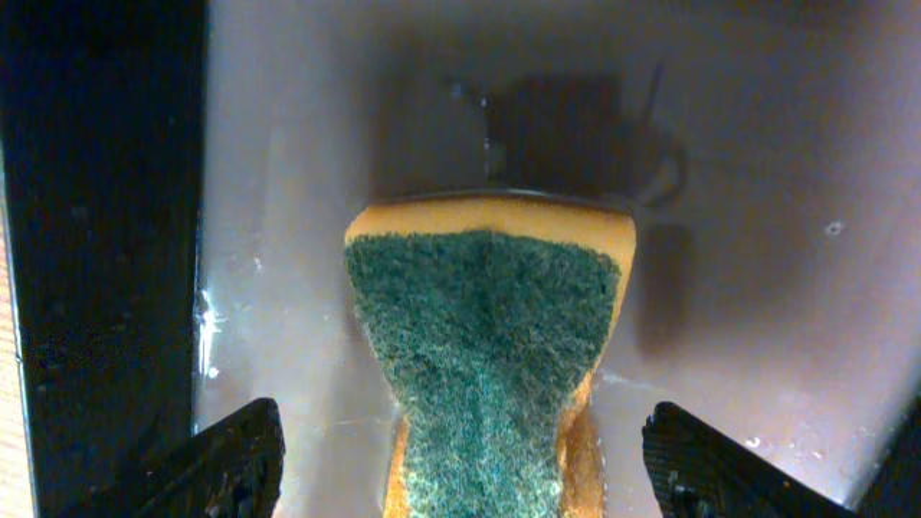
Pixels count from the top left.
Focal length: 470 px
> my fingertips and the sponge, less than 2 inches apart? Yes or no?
yes
